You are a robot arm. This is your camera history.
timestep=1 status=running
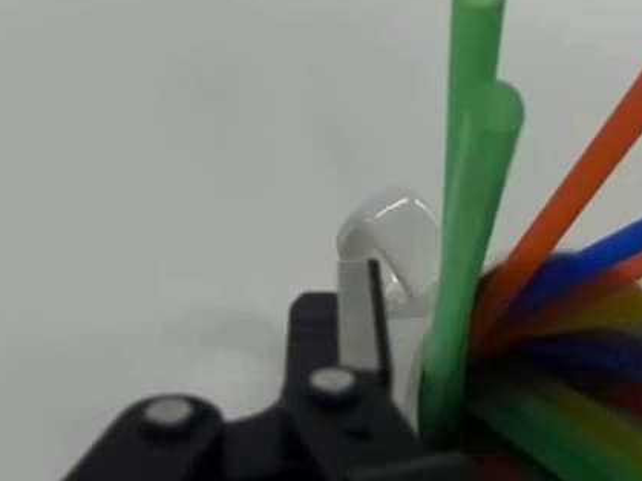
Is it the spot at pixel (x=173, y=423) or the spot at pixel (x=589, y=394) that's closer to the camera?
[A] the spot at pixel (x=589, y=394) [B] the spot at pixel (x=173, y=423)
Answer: B
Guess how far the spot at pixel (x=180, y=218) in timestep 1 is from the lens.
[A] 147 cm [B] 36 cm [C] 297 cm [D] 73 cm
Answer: B
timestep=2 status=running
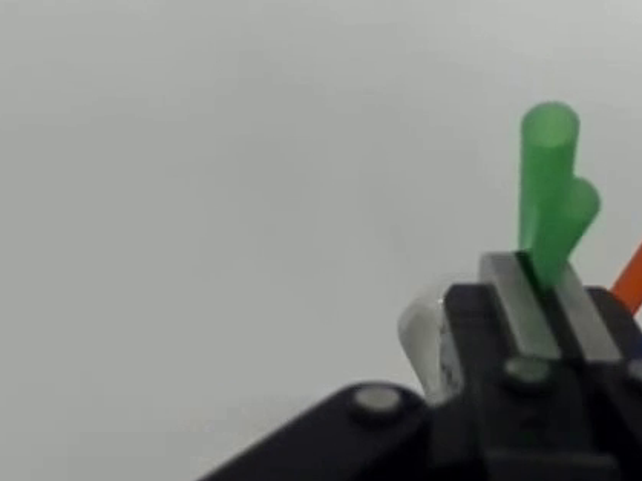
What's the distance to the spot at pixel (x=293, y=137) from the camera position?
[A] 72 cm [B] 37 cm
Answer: B
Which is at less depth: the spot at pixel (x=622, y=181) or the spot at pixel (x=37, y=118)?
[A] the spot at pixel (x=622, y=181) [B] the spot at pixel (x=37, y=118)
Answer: B
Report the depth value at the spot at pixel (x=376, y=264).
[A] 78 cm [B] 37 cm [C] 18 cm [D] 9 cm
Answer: B
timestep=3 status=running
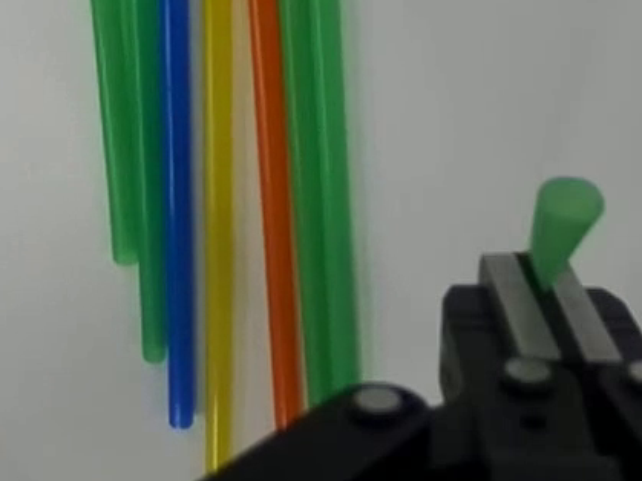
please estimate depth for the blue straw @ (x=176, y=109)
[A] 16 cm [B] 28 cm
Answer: B
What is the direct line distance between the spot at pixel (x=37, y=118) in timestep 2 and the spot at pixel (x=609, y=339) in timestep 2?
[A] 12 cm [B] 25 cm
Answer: B
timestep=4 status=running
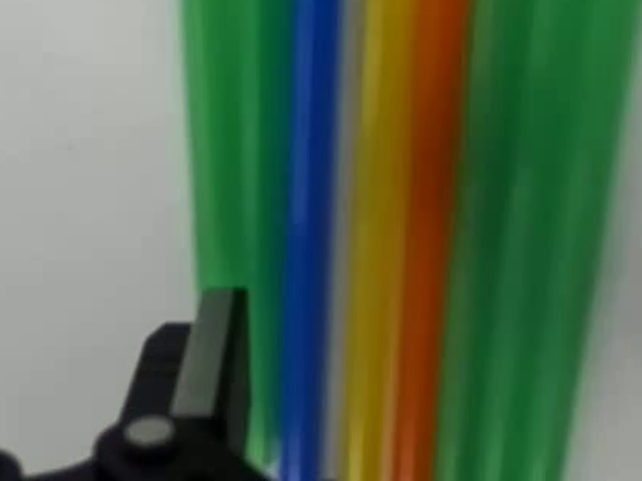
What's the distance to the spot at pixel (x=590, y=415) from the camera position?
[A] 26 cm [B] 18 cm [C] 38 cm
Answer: B
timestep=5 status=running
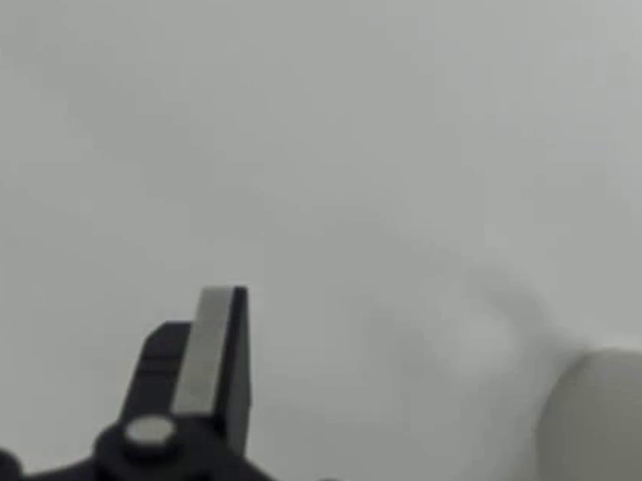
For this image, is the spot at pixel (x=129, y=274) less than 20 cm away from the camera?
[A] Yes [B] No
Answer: B
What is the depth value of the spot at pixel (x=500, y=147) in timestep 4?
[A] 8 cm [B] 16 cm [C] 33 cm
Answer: B
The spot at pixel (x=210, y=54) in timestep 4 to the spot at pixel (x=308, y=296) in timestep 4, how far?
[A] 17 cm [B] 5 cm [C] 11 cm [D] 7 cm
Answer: B
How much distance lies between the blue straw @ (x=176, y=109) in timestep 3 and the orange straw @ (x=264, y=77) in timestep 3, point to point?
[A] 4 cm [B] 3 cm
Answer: B
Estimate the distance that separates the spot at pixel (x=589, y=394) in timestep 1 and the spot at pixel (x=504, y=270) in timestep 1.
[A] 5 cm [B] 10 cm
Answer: A
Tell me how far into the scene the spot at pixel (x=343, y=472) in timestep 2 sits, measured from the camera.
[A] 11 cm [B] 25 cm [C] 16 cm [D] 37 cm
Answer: A
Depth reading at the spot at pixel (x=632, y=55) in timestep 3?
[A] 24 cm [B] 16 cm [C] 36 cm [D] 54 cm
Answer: A
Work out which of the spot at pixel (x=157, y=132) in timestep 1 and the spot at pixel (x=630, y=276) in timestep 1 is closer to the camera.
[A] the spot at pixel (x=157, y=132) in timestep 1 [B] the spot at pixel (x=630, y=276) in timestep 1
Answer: B
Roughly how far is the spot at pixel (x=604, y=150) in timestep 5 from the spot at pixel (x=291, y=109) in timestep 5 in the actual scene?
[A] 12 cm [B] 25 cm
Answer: A
